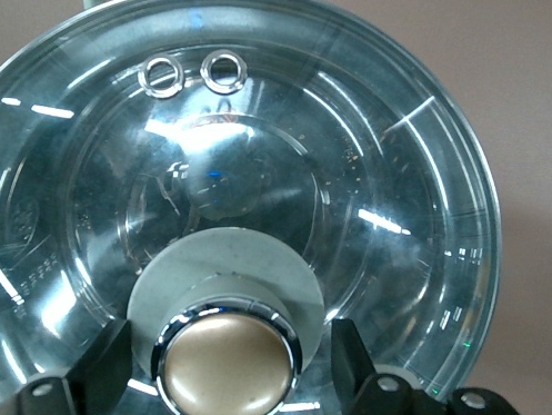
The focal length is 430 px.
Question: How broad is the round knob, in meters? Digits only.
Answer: 0.039

